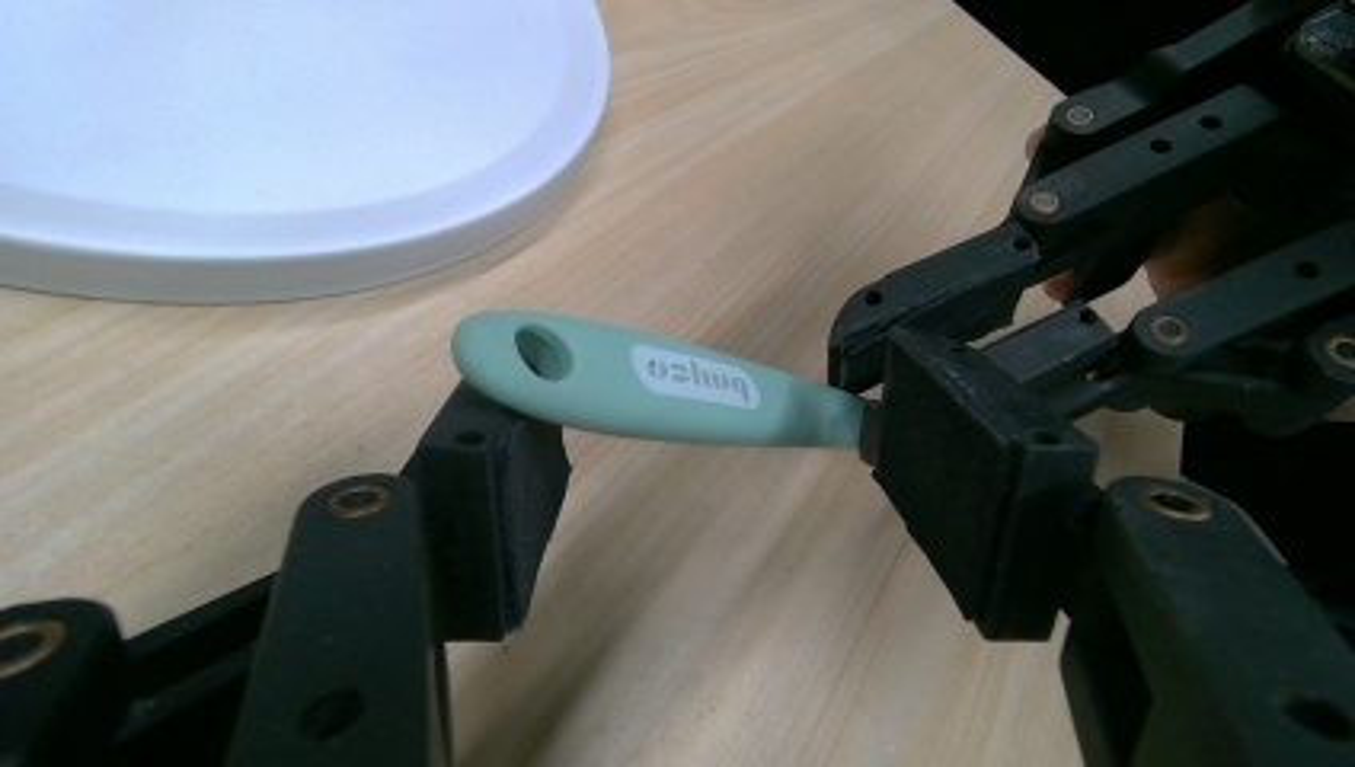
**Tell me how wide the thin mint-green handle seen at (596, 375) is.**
Approx. 1.2 cm

